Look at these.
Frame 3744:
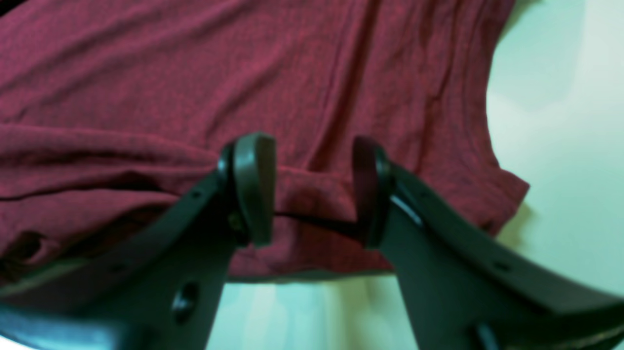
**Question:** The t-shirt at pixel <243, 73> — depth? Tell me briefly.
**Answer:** Roughly 15.9 centimeters.

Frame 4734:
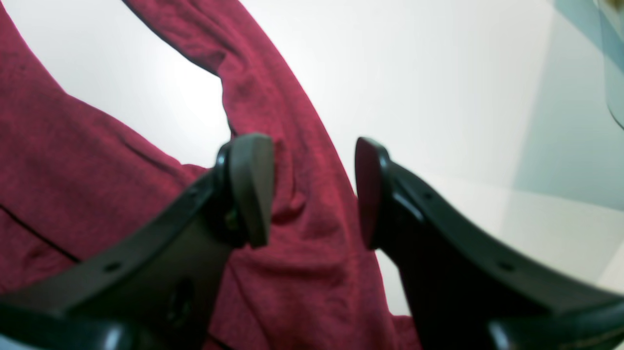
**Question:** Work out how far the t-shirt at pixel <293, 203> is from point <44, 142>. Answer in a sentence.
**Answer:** My estimate is 17.7 centimeters.

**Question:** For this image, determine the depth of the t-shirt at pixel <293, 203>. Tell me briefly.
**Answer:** 21.1 centimeters from the camera.

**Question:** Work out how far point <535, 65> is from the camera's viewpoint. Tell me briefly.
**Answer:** 31.8 centimeters, roughly.

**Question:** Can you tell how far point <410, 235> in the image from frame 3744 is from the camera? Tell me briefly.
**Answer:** Somewhere near 7.5 centimeters.

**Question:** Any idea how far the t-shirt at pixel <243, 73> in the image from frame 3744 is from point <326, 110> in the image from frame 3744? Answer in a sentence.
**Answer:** It comes to 5.4 centimeters.

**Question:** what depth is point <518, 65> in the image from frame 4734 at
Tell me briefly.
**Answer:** Close to 31.0 centimeters.

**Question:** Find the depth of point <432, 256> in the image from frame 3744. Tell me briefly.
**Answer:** Roughly 6.6 centimeters.

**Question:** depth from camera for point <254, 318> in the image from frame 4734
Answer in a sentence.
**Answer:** I'd estimate 18.6 centimeters.

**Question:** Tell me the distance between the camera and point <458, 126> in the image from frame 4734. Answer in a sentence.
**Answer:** It's about 26.7 centimeters away.

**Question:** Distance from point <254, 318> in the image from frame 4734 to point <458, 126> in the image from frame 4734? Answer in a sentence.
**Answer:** They're about 25.2 centimeters apart.

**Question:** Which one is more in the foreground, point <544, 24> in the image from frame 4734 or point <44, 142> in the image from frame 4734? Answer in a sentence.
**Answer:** Pretty sure it's point <44, 142> in the image from frame 4734.

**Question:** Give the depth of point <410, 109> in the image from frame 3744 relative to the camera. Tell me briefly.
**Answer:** Around 15.9 centimeters.

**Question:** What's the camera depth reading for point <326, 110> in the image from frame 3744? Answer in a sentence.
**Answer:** The camera is 15.4 centimeters from point <326, 110> in the image from frame 3744.

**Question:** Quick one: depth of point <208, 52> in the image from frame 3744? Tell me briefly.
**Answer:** 16.5 centimeters, roughly.

